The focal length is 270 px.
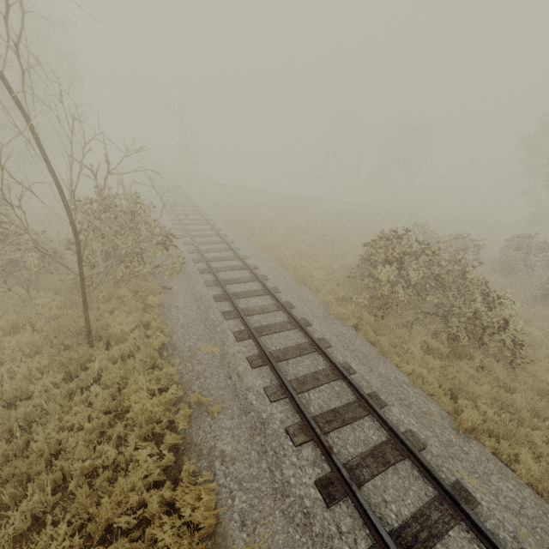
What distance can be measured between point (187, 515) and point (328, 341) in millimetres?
5211

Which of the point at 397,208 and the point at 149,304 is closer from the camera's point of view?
the point at 149,304

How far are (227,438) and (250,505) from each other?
1.17m

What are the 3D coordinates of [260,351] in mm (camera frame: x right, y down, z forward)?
(-374, 2030, 7258)

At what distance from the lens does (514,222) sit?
34438mm

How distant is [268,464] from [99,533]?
8.86 feet

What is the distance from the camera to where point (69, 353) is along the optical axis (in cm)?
654

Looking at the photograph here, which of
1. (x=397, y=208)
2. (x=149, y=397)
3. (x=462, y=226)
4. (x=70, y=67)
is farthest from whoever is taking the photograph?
(x=397, y=208)

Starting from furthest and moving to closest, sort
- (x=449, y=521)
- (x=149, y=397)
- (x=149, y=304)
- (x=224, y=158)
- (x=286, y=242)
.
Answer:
(x=224, y=158) → (x=286, y=242) → (x=149, y=304) → (x=149, y=397) → (x=449, y=521)

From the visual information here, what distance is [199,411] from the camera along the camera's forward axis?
5.77 m

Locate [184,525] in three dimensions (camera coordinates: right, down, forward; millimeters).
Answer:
(-1342, 3756, 4109)

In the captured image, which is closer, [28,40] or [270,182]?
[28,40]

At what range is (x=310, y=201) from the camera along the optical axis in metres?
29.2

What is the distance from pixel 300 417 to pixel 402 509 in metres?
2.16

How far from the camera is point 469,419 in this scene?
618cm

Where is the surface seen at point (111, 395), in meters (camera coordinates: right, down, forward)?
(-3.66, 2.74, 6.19)

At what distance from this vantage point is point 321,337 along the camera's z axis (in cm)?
816

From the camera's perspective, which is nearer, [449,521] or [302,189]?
[449,521]

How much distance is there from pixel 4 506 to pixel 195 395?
3217mm

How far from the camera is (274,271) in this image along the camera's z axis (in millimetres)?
12250

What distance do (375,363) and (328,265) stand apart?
7328mm

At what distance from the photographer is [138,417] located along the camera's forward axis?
19.1 ft
